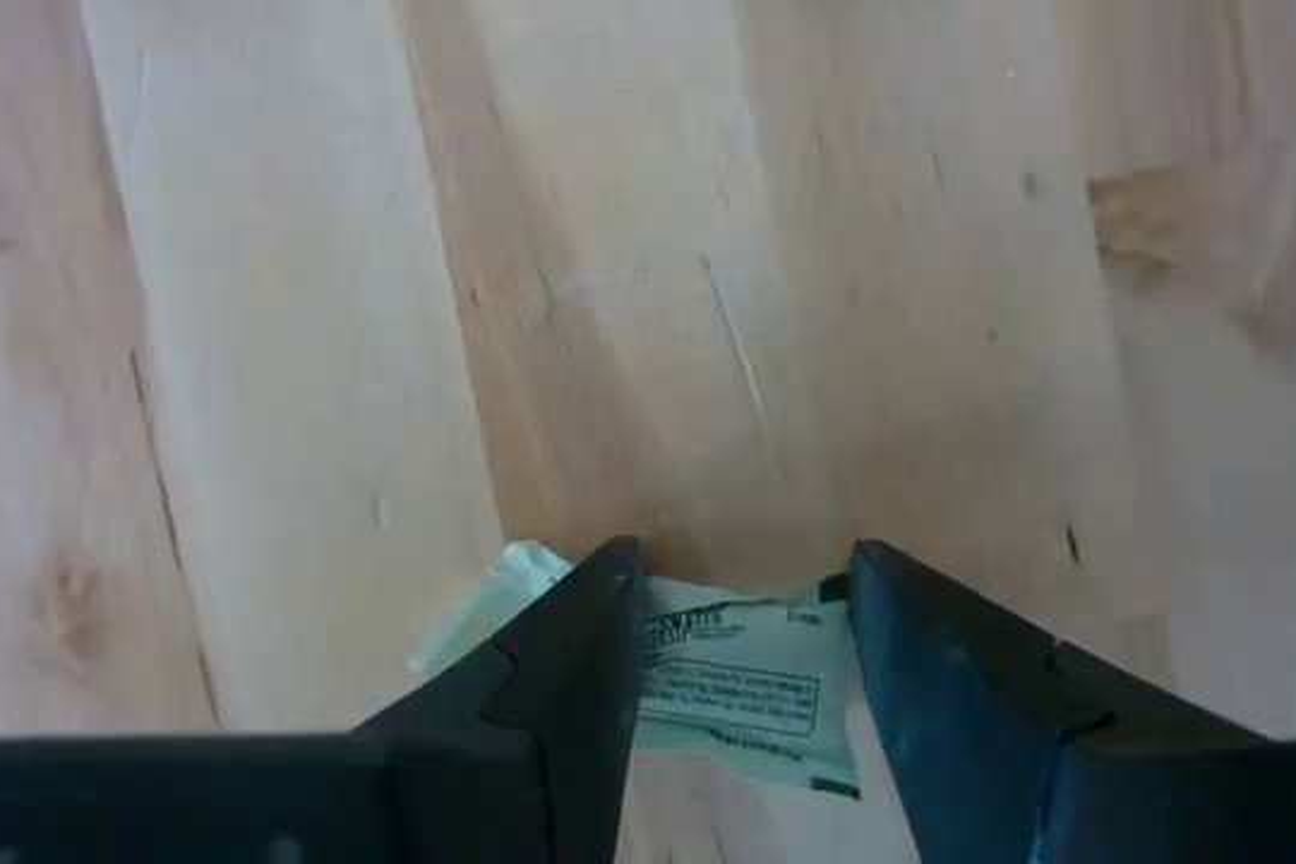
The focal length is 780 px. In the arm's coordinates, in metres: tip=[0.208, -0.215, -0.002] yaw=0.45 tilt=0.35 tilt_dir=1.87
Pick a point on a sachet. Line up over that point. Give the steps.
Sachet: pixel (733, 682)
Going straight down, the gripper lands at: (750, 575)
Gap right in the picture: about -0.003 m
Gap up in the picture: about -0.013 m
Picture right, in the arm's axes = (cos(yaw), sin(yaw)) = (cos(0.45), sin(0.45)) = (0.900, 0.435)
Picture up, in the arm's axes = (-sin(yaw), cos(yaw)) = (-0.435, 0.900)
Move = gap right * picture right + gap up * picture up = -0.003 * (0.900, 0.435) + (-0.013) * (-0.435, 0.900) = (0.003, -0.013) m
Target = tip + move = (0.208, -0.215) + (0.003, -0.013) = (0.211, -0.228) m
Length of the move = sqrt(0.003^2 + (-0.013)^2) = 0.013 m
Already lined up (within 0.02 m)? 0.013 < 0.02, so yes
